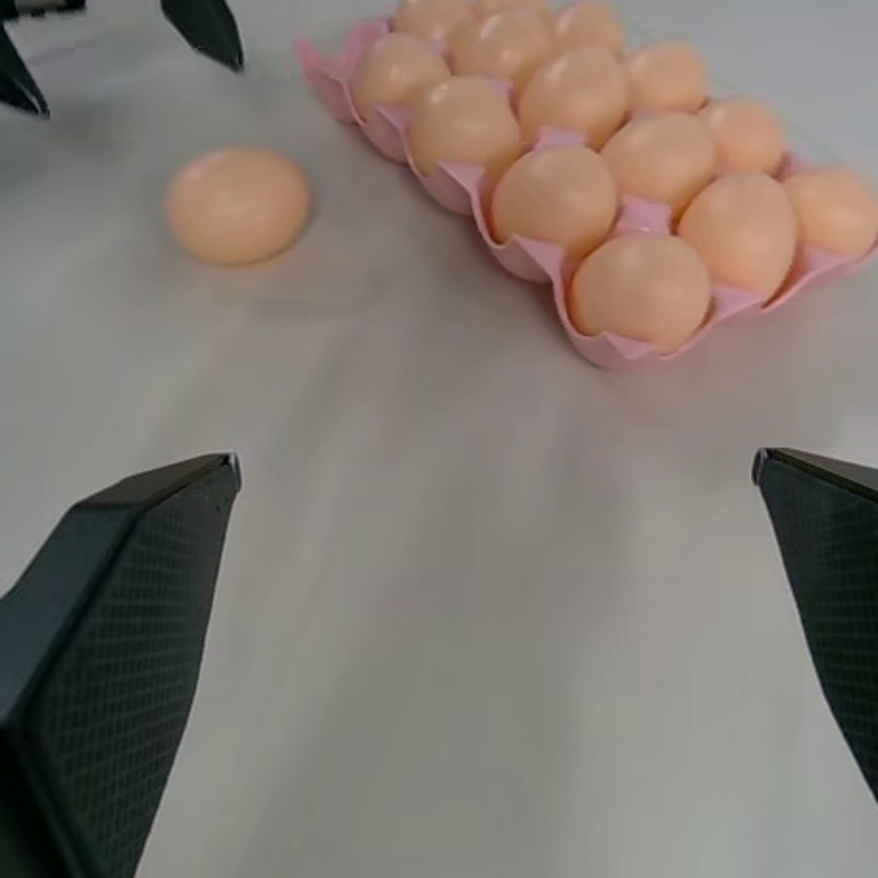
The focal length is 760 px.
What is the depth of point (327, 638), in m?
0.19
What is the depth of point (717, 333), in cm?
27.3
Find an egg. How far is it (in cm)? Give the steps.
Location: (237, 204)
Edges: (166, 205), (308, 205)
Size in pixels = 308 - 166 = 142 px
True size ~ 4.8 cm
Depth = focal length * true size / size in pixels = 760 * 4.8 / 142 = 25.7 cm
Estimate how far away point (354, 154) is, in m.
0.33
